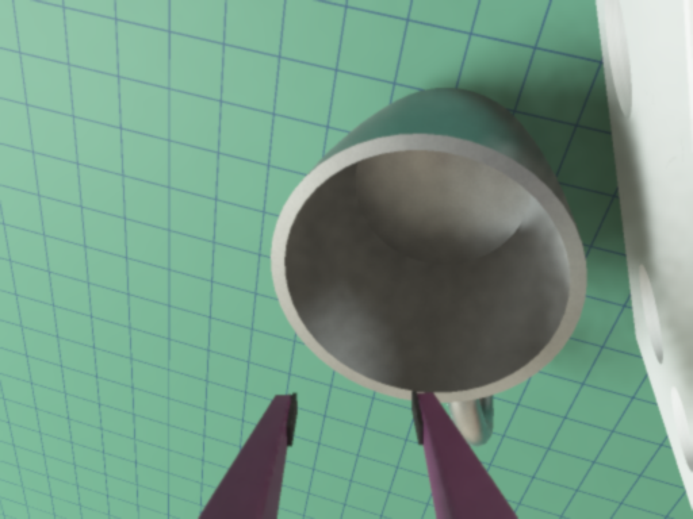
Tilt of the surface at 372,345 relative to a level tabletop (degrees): 87°
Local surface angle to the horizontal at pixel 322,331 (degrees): 89°
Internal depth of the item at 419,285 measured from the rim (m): 0.063 m
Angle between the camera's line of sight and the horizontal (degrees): 57°
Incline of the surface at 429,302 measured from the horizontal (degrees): 83°
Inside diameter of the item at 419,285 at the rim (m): 0.073 m
